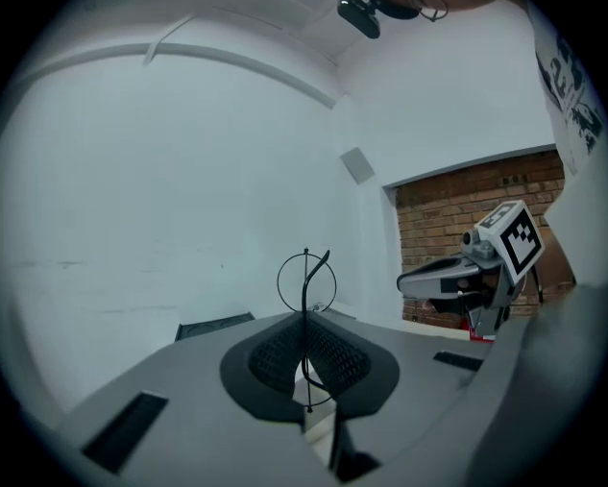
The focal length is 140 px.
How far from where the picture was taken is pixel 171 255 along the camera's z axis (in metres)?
0.36

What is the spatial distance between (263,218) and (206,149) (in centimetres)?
35.6

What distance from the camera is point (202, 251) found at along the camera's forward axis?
16.68 inches

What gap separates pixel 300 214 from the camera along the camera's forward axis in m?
0.67

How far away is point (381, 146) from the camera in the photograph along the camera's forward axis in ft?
2.68

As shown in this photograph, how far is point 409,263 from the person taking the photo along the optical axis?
0.90 meters

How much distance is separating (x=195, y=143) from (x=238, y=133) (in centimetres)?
19.1

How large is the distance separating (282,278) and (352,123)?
1.20 m

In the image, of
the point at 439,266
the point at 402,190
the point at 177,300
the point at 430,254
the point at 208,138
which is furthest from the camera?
the point at 402,190

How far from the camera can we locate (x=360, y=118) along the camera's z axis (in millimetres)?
888

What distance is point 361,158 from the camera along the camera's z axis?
32.34 inches

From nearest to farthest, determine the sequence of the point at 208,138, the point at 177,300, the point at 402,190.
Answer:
the point at 177,300, the point at 208,138, the point at 402,190

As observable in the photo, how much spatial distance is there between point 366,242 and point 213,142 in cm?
100.5

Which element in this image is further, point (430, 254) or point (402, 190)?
point (402, 190)

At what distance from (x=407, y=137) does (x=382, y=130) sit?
7.72 inches

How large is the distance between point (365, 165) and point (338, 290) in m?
0.81

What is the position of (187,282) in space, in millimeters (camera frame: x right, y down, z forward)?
(-375, 128, 389)

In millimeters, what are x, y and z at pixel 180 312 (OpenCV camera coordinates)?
(-403, 226, 362)

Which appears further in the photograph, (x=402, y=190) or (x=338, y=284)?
(x=402, y=190)

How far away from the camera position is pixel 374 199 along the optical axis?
895mm

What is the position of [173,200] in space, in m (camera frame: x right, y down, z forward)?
(-0.430, -0.142, 0.373)

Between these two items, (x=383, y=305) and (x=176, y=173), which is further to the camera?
(x=383, y=305)

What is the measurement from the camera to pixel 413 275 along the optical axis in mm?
161
